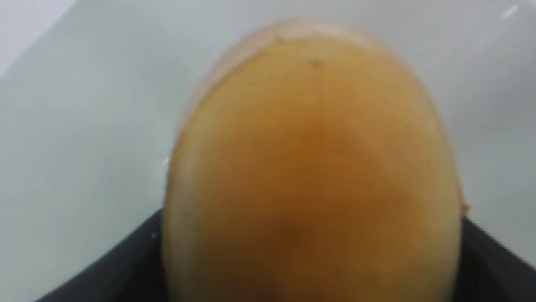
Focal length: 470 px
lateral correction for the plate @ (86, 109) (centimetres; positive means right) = -8
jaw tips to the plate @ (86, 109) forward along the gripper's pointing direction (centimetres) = 5
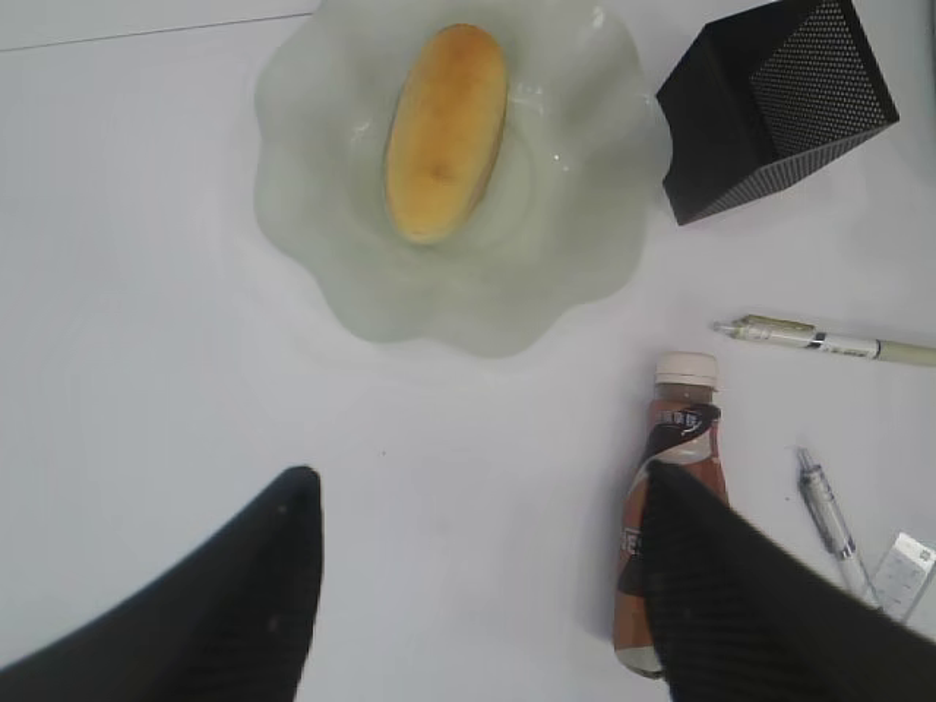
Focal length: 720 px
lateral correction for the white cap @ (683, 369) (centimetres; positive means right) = 11
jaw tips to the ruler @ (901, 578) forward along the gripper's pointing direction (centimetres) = 24
